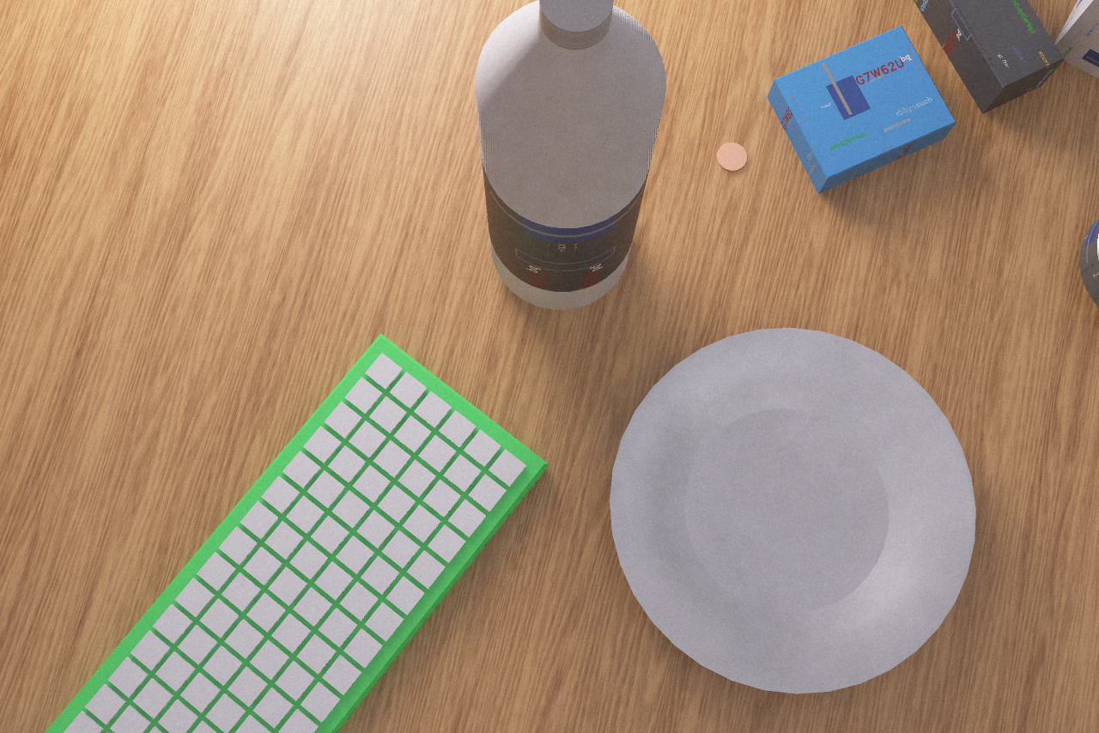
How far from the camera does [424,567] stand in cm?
77.2

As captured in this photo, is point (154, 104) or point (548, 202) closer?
point (548, 202)

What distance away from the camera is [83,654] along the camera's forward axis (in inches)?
30.50

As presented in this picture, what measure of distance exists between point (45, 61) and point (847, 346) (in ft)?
1.78

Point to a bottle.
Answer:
[567, 145]

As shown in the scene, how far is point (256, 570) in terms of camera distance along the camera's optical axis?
0.77 metres

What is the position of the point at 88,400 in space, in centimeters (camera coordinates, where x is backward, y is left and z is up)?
(-80.9, 28.1, -2.1)

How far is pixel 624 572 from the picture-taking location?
766 mm

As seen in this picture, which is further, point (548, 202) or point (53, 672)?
point (53, 672)

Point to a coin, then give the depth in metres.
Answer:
[731,157], 0.848 metres

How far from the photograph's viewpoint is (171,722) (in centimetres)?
75.0

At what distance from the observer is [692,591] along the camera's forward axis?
778 millimetres

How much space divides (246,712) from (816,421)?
0.38 m

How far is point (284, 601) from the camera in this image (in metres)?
0.77

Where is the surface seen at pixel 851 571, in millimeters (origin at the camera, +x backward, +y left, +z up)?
(-787, -179, -122)

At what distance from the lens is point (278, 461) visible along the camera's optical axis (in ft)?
2.58

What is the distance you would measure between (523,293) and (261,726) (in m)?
0.29

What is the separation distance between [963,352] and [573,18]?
1.327 feet

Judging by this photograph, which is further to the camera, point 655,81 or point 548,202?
point 548,202
